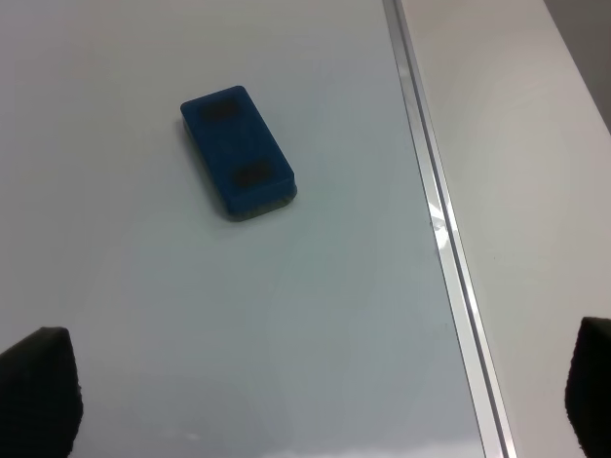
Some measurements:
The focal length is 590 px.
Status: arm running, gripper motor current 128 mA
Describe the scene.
A dark blue rectangular block with two darker patches on top lies on a pale, smooth surface. A shiny metallic strip runs along the right side of the surface. Black gripper fingertips show at the left and right edges of the photo.
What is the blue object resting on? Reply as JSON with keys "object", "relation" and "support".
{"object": "blue block", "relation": "on", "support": "pale, smooth surface"}
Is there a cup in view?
No, there is no cup.
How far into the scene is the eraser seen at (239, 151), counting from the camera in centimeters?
about 43.4 centimetres
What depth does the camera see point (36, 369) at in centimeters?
about 9.9 centimetres
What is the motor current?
The gripper motor current is 128 mA.
